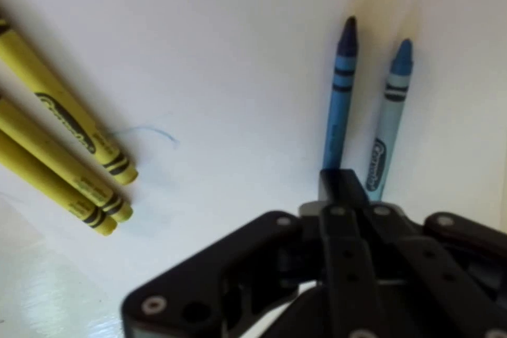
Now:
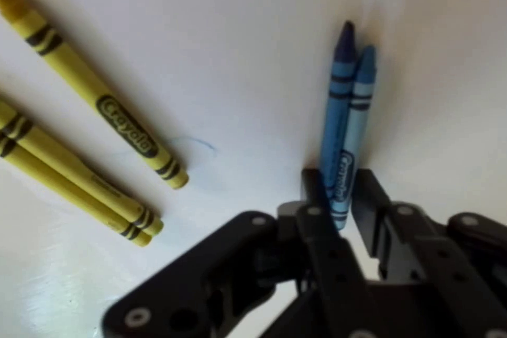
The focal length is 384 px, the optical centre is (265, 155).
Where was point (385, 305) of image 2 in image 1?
on the gripper
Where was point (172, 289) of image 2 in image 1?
on the gripper
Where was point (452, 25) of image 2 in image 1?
[481, 33]
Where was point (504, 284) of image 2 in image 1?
on the gripper
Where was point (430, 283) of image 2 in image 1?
on the gripper
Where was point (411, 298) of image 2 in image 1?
on the gripper
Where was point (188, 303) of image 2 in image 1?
on the gripper
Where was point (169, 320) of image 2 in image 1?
on the gripper
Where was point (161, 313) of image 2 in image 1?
on the gripper
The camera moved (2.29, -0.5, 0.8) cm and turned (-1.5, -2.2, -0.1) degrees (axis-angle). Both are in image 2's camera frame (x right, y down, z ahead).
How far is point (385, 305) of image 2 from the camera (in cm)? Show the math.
Same point in image 1: it moves with the camera, so can't triangulate
Depth ≈ 8.8 cm
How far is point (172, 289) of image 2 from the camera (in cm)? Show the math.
Same point in image 1: it moves with the camera, so can't triangulate
Depth ≈ 9.1 cm
